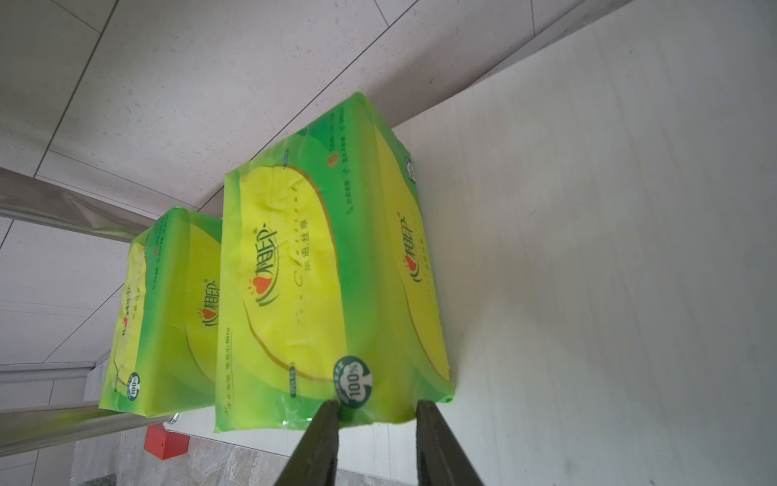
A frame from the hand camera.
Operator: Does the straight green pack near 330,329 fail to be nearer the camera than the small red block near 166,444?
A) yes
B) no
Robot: B) no
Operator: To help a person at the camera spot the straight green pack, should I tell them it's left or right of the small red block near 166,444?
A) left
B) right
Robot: B) right
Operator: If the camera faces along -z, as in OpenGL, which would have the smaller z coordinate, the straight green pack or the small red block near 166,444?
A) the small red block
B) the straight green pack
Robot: A) the small red block
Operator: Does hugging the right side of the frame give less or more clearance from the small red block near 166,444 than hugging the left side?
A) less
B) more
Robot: B) more
